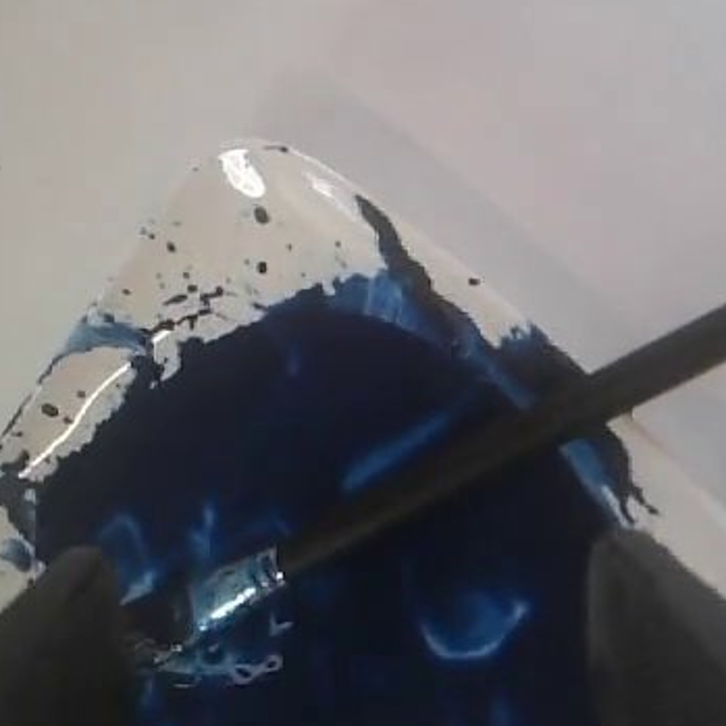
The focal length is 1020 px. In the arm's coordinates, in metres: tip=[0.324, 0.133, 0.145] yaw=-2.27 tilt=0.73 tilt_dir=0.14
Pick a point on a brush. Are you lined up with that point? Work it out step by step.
Brush: at (647, 369)
Spot straight below the gripper: (665, 549)
Offset right in the picture ≈ -0.003 m
Offset up in the picture ≈ 0.042 m
Picture right, in the arm's axes = (cos(yaw), sin(yaw)) = (cos(-2.27), sin(-2.27)) = (-0.644, -0.765)
Picture up, in the arm's axes = (-sin(yaw), cos(yaw)) = (0.765, -0.644)
Move = offset right × picture right + offset up × picture up = -0.003 × (-0.644, -0.765) + 0.042 × (0.765, -0.644) = (0.034, -0.025) m
Target = tip + move = (0.324, 0.133) + (0.034, -0.025) = (0.358, 0.108) m
Distance to move = √(0.034² + (-0.025)²) = 0.042 m
Lined up (within 0.02 m)? 0.042 ≥ 0.02, so no
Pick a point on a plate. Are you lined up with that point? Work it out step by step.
Plate: at (78, 412)
Spot straight below the gripper: (665, 549)
Offset right in the picture ≈ -0.184 m
Offset up in the picture ≈ 0.032 m
Picture right, in the arm's axes = (cos(yaw), sin(yaw)) = (cos(-2.27), sin(-2.27)) = (-0.644, -0.765)
Picture up, in the arm's axes = (-sin(yaw), cos(yaw)) = (0.765, -0.644)
Move = offset right × picture right + offset up × picture up = -0.184 × (-0.644, -0.765) + 0.032 × (0.765, -0.644) = (0.143, 0.120) m
Target = tip + move = (0.324, 0.133) + (0.143, 0.120) = (0.467, 0.253) m
Distance to move = √(0.143² + 0.120²) = 0.187 m
Lined up (within 0.02 m)? 0.187 ≥ 0.02, so no
